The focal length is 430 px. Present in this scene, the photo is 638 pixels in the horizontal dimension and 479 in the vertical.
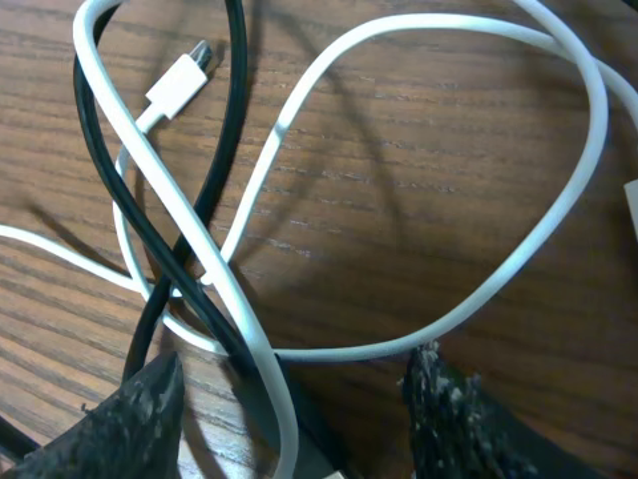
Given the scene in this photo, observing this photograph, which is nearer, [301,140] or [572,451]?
[572,451]

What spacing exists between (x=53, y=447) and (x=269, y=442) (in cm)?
5.9

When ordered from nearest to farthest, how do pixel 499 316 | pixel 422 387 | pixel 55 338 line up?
pixel 422 387 → pixel 499 316 → pixel 55 338

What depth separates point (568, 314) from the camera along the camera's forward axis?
0.102 metres

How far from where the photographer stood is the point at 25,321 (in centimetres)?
12.8

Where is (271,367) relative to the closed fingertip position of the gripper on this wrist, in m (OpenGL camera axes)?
(-0.003, 0.006, 0.000)

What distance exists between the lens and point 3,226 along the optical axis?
136 mm

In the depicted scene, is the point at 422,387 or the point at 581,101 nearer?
the point at 422,387

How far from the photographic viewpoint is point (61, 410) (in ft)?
0.395

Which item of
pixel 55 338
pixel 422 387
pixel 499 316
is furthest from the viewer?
pixel 55 338

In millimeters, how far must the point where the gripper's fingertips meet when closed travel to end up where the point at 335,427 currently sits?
20

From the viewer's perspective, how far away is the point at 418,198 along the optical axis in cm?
11.3

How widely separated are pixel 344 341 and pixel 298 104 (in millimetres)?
67

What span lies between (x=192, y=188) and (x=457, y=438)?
95 millimetres

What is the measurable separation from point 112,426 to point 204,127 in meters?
0.089

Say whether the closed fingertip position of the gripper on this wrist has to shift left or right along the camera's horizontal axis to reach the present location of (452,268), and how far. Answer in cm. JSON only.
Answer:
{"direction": "right", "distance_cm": 4.0}

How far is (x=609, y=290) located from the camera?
10.1cm

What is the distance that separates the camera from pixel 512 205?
0.356ft

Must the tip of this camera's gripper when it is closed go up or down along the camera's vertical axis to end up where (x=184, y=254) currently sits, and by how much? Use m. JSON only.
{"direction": "up", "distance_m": 0.030}

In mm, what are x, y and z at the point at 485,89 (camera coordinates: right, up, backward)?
(43, 39, -115)

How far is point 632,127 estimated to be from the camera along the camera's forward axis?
10.7 centimetres

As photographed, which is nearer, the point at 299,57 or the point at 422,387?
the point at 422,387

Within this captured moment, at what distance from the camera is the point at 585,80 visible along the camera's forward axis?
0.104m

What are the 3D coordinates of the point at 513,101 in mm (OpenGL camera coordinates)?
(49, 35, -113)

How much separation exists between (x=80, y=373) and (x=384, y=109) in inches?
4.54

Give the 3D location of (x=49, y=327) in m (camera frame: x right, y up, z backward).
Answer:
(-0.083, -0.027, -0.126)

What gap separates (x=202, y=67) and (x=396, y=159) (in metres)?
0.066
